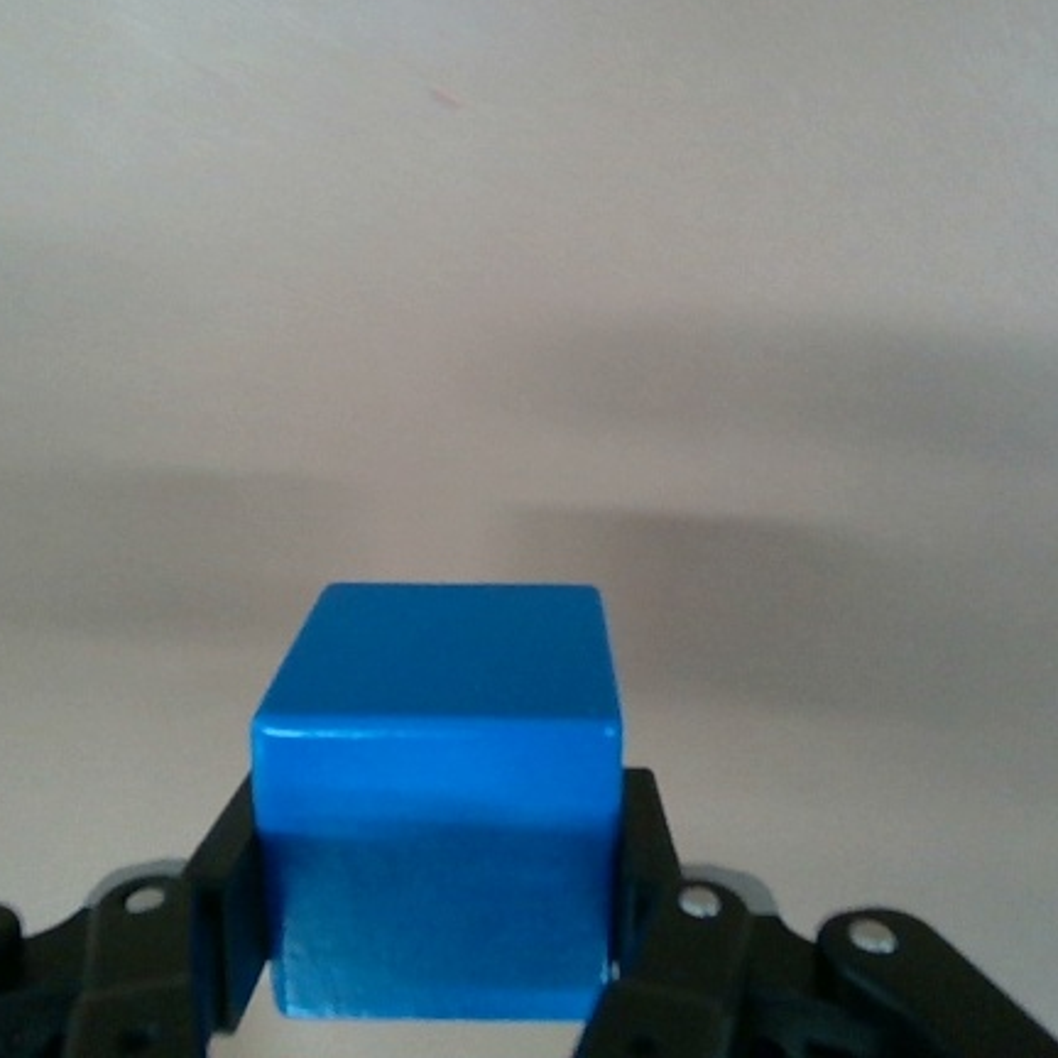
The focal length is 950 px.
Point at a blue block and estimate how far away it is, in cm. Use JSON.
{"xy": [442, 721], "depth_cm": 12.4}
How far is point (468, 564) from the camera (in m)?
0.289
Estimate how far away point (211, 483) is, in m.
0.284
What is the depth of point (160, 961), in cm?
10.4
